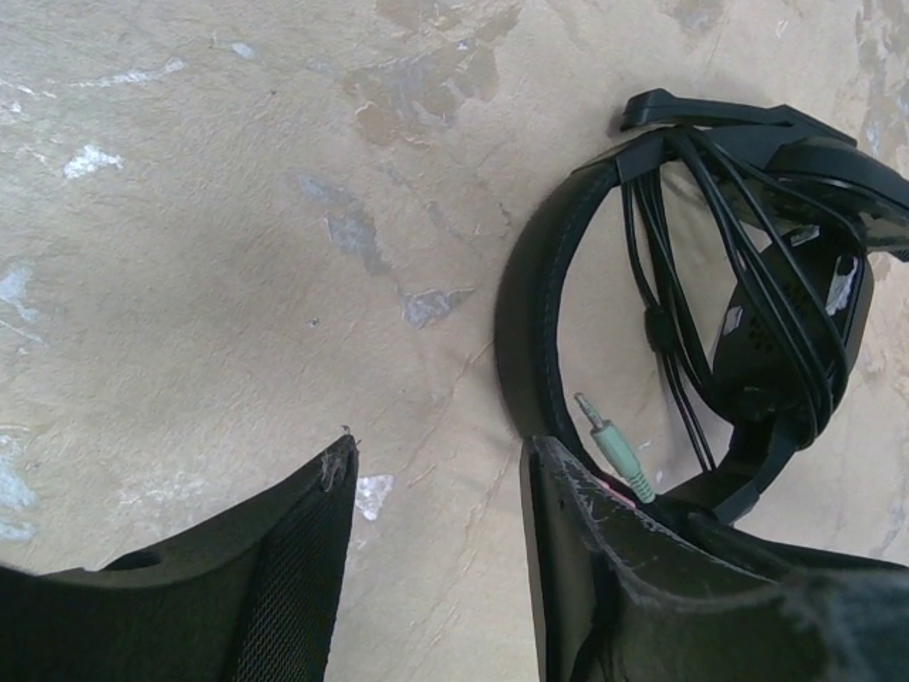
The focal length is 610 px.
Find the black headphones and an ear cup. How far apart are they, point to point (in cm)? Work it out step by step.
Black headphones: pixel (787, 178), depth ≈ 24.1 cm
Ear cup: pixel (824, 169), depth ≈ 23.7 cm
Difference in the image plane ≈ 1.3 cm
Depth difference = 24.1 − 23.7 = 0.4 cm
Distance = √(difference in the image plane² + depth difference²) = √(1.3² + 0.4²) = 1.4 cm
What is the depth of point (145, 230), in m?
0.168
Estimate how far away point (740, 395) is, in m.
0.278
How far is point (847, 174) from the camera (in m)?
0.236
